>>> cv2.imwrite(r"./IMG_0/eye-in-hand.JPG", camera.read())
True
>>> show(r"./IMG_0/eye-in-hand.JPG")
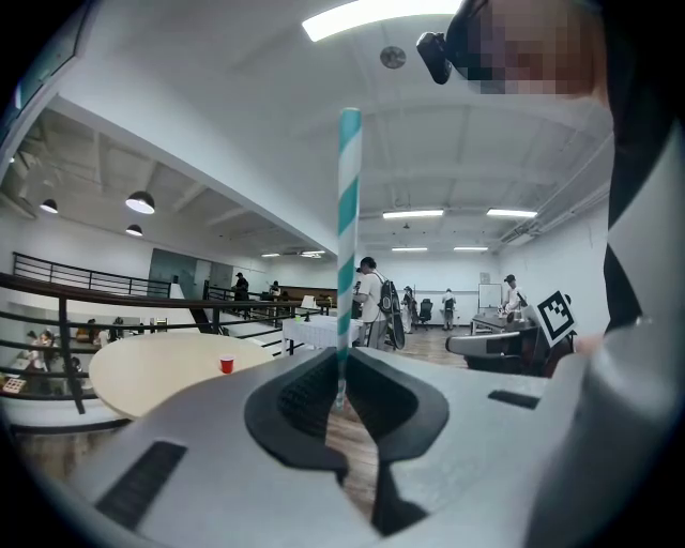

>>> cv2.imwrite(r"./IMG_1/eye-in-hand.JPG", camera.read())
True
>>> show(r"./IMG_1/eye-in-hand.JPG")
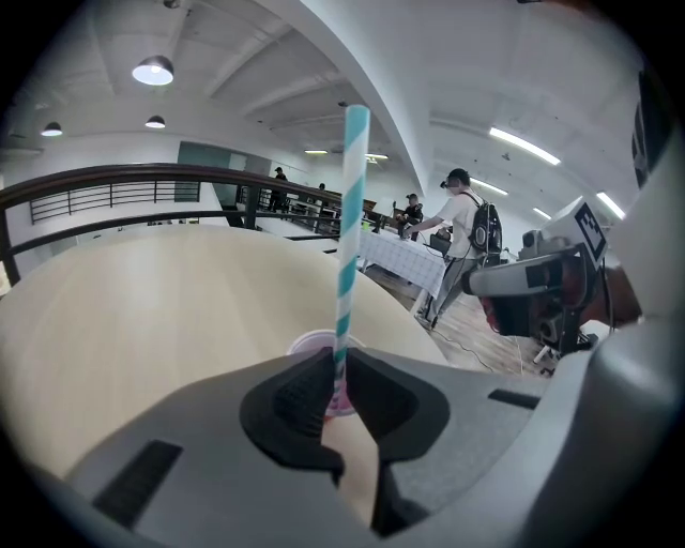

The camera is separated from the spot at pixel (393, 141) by 205 cm.
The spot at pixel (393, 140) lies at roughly 201 cm from the camera.
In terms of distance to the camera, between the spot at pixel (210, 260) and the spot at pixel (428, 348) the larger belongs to the spot at pixel (210, 260).
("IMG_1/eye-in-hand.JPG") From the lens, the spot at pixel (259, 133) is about 464 cm away.
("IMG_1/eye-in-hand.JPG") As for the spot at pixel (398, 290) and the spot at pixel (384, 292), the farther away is the spot at pixel (398, 290).
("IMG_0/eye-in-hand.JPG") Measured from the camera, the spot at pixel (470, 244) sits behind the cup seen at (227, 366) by 462 cm.
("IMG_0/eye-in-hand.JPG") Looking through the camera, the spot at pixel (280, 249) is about 664 cm away.
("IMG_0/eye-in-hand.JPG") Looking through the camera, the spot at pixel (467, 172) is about 248 cm away.
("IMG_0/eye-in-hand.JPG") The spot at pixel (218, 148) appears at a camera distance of 115 cm.
